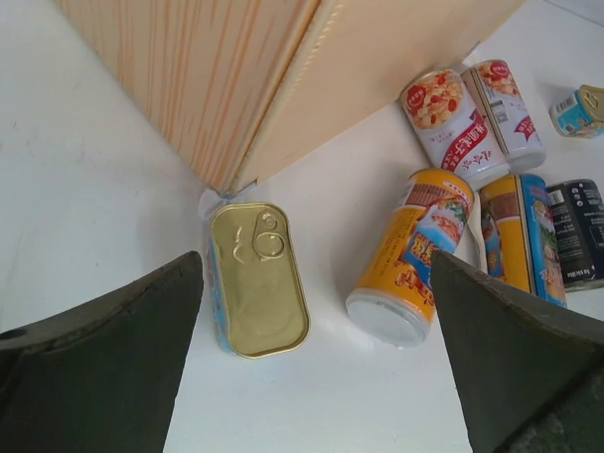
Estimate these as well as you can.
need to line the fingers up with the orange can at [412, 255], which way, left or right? Easy: right.
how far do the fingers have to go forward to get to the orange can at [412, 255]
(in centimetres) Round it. 8 cm from the fingertips.
